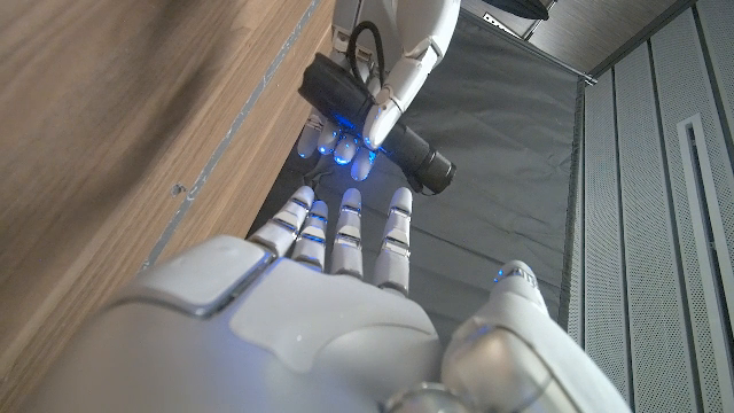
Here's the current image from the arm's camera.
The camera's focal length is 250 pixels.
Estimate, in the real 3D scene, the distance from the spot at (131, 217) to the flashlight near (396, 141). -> 23.4 cm
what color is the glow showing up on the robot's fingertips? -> blue
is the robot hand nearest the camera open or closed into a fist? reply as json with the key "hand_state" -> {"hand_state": "open"}
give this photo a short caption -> robot hands with a black flashlight
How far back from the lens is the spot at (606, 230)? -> 142.2 cm
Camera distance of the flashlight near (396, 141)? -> 20.5 cm
